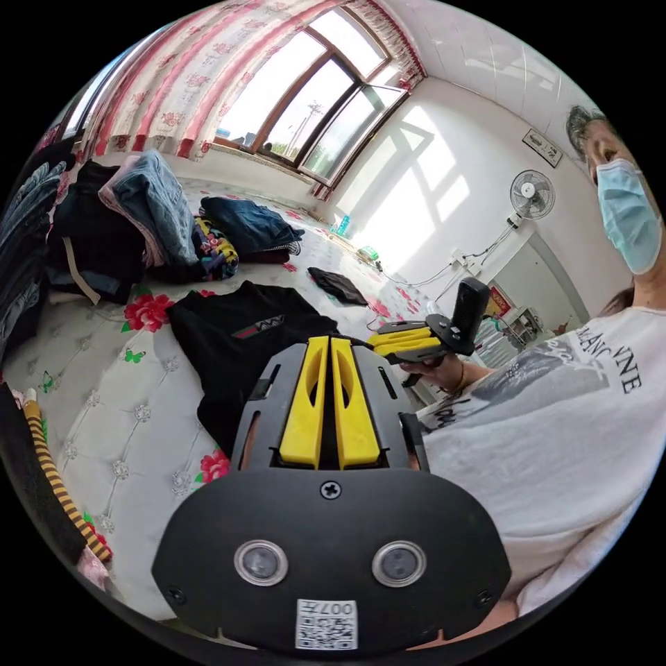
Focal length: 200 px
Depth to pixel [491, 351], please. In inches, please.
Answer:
It's about 101.3 inches away.
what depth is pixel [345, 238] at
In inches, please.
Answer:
It's 78.8 inches away.
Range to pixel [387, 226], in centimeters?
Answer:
190.2 centimeters.
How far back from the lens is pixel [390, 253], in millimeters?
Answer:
Looks like 1996 millimeters.
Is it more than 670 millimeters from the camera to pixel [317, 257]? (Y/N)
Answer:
Y
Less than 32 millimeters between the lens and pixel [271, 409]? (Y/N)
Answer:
N
